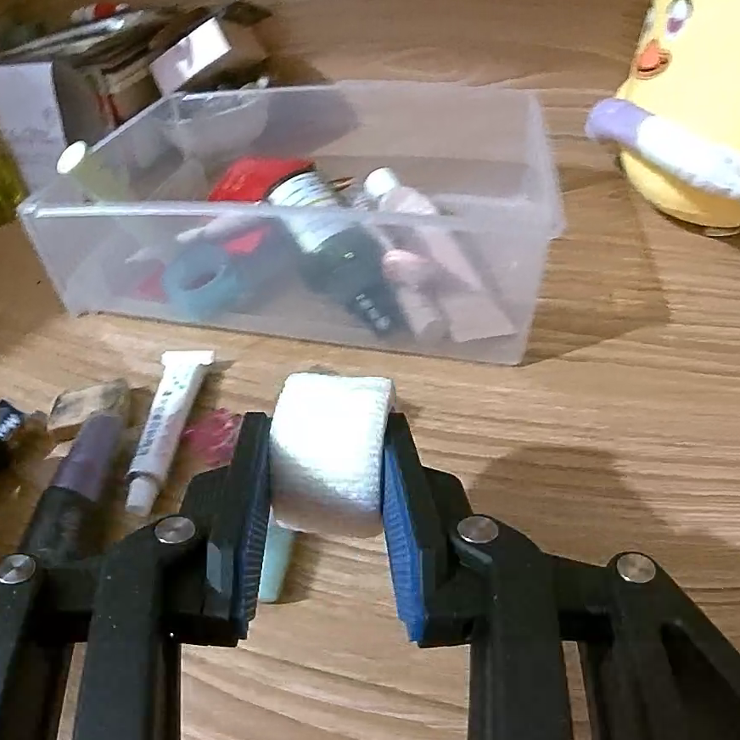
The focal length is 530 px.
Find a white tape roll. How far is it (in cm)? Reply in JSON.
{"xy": [329, 456], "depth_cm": 10.6}
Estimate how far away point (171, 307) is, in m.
0.265
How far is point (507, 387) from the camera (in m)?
0.212
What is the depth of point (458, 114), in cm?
30.2
